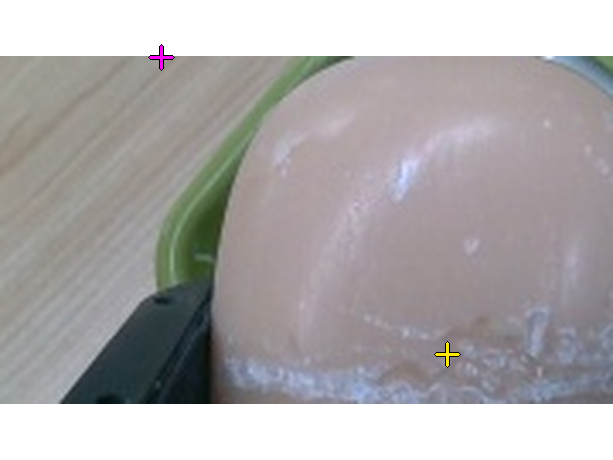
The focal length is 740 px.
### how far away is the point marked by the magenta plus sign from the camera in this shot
As far as I can tell, the point marked by the magenta plus sign is 19.3 centimetres from the camera.

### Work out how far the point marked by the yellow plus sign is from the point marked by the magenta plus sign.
From the point marked by the yellow plus sign to the point marked by the magenta plus sign it is 14.5 centimetres.

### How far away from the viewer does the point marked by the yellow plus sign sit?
The camera's distance to the point marked by the yellow plus sign comes out to 6.8 centimetres.

